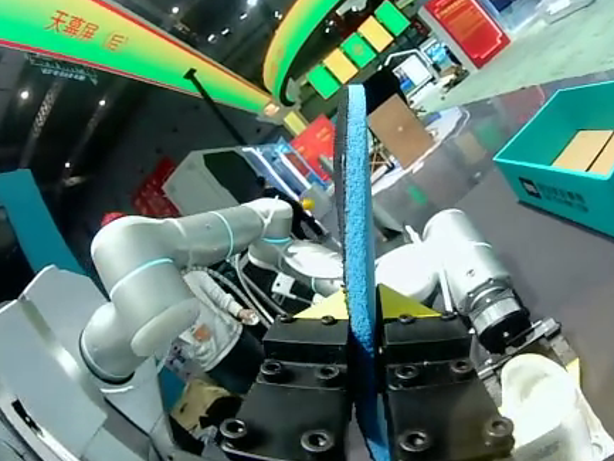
Camera-to-spot at pixel (552, 67) range? Answer in a sentence.
In camera coordinates, the spot at pixel (552, 67) has a depth of 2.573 m.
distance from camera to the spot at pixel (118, 290)? Answer in a sentence.
The distance between the lens and the spot at pixel (118, 290) is 0.361 m.
What's the straight distance from the spot at pixel (606, 210) over to the spot at pixel (250, 125)? Answer in a sentence.
A string stretched from the spot at pixel (606, 210) to the spot at pixel (250, 125) would measure 8.274 m.
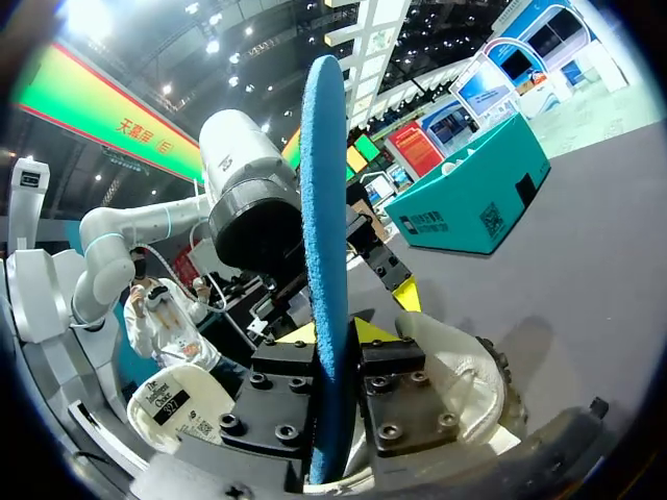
Camera-to-spot at pixel (341, 363) range? Answer in a sentence.
In camera coordinates, the spot at pixel (341, 363) has a depth of 0.077 m.
distance from camera to the spot at pixel (431, 292)? Answer in a sentence.
The distance between the lens and the spot at pixel (431, 292) is 0.331 m.
What's the straight distance from the shoe @ (464, 364) over to the spot at pixel (431, 292)? Answer in a sentence.
A string stretched from the shoe @ (464, 364) to the spot at pixel (431, 292) would measure 0.274 m.
